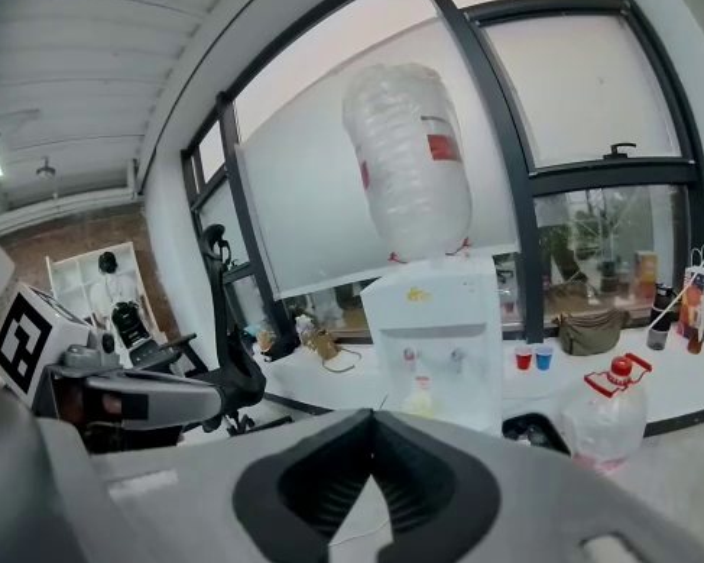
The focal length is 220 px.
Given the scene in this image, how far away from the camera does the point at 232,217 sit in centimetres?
179.3

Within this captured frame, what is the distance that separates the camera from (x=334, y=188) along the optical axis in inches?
47.95

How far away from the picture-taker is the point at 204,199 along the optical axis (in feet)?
6.34

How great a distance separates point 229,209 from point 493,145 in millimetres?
1968

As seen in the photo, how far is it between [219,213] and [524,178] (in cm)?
229.2

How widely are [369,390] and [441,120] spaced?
3.503ft

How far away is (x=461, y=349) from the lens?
432 millimetres

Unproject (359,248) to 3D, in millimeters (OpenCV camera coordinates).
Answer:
(40, -190, 1239)

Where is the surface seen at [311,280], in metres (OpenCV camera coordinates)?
(-0.278, -0.012, 1.493)

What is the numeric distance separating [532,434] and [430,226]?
33.56 inches

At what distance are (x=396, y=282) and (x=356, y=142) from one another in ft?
1.18

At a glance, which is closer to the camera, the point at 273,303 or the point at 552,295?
the point at 552,295

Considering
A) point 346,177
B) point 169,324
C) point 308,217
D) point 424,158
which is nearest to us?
point 424,158

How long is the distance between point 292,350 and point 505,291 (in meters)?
1.41

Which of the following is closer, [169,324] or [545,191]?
[545,191]

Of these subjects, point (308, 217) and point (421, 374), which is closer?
point (421, 374)

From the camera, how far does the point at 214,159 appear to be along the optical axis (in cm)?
185.0

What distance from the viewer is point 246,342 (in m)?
1.71

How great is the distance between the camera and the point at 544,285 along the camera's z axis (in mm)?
759

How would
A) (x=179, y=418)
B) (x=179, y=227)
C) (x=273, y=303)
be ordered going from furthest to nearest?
1. (x=179, y=227)
2. (x=273, y=303)
3. (x=179, y=418)

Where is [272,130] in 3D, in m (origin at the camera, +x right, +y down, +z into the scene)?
(-0.563, -1.058, 1.361)

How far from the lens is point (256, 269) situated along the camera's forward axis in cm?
166.2

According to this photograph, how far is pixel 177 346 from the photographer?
109.8 cm
